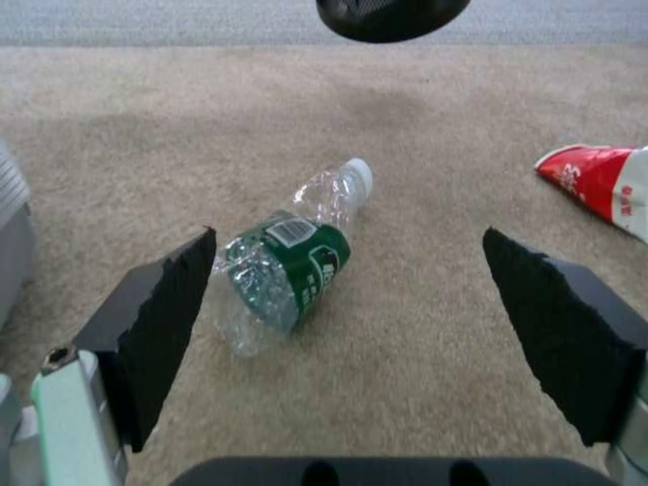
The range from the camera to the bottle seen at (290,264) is 0.208 meters.
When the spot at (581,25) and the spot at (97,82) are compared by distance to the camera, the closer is the spot at (97,82).
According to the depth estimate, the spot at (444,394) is 0.210 meters from the camera.
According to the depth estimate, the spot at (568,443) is 0.192 meters from the camera.
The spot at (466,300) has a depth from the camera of 0.262 meters.
